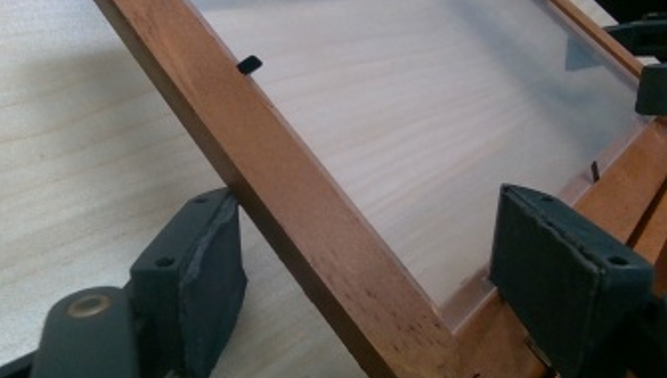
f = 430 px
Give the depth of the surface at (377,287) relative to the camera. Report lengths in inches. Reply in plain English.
From the lens, the surface at (377,287) is about 3.3 in away.
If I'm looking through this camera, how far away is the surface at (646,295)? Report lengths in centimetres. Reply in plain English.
Relative to the camera, the surface at (646,295) sits at a depth of 6.6 cm.
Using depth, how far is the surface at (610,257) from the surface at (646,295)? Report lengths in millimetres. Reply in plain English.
The surface at (610,257) and the surface at (646,295) are 7 mm apart.
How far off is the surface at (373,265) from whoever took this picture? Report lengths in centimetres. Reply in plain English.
Relative to the camera, the surface at (373,265) sits at a depth of 8.5 cm.
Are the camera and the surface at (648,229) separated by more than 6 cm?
Yes
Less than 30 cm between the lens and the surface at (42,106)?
Yes
